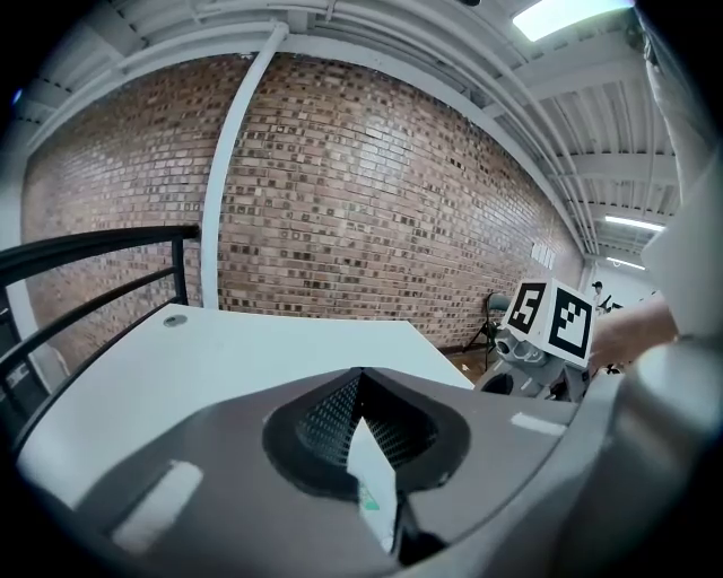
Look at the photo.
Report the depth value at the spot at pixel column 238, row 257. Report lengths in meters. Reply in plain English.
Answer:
In this image, the depth of the spot at pixel column 238, row 257 is roughly 0.940 meters.
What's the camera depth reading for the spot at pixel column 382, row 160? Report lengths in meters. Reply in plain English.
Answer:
The spot at pixel column 382, row 160 lies at roughly 1.004 meters from the camera.
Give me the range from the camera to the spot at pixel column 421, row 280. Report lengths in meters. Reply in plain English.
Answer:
The spot at pixel column 421, row 280 is at a depth of 1.367 meters.
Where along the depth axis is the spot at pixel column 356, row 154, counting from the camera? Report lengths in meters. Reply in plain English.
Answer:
Seen from the camera, the spot at pixel column 356, row 154 lies at a depth of 0.949 meters.
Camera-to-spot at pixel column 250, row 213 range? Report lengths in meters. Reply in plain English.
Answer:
The spot at pixel column 250, row 213 appears at a camera distance of 0.886 meters.
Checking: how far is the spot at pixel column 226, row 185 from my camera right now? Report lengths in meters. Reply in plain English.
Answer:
From the viewpoint of this photo, the spot at pixel column 226, row 185 is 0.787 meters away.
